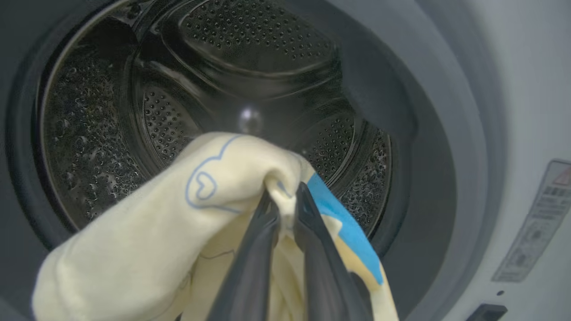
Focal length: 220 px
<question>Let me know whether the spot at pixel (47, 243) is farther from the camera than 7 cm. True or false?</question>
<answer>true</answer>
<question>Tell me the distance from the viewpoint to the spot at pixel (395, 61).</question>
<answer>about 0.080 m</answer>
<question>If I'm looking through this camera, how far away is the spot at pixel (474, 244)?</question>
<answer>about 0.111 m</answer>
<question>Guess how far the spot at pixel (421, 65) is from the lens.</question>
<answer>about 0.076 m</answer>
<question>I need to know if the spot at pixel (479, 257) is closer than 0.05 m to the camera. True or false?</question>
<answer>false</answer>
